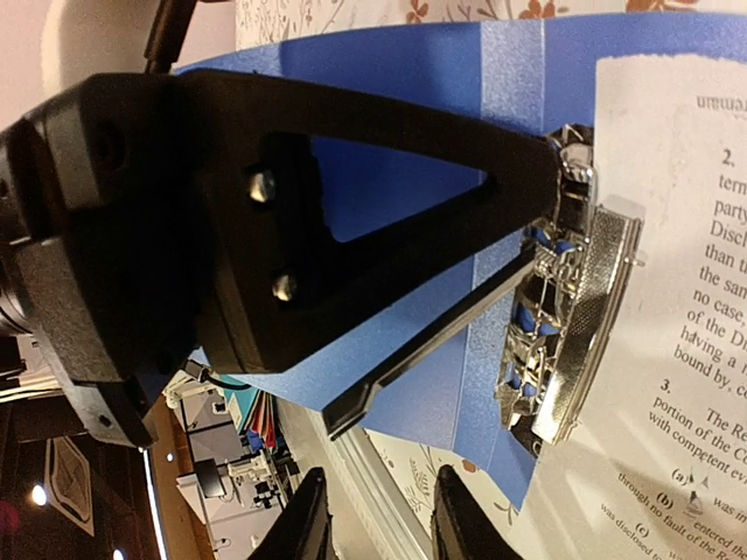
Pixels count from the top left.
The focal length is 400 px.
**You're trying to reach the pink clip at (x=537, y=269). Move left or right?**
I can't tell, because I don't see any pink clip.

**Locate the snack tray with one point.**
I don't see the snack tray anywhere in the frame.

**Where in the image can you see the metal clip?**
(x=572, y=316)

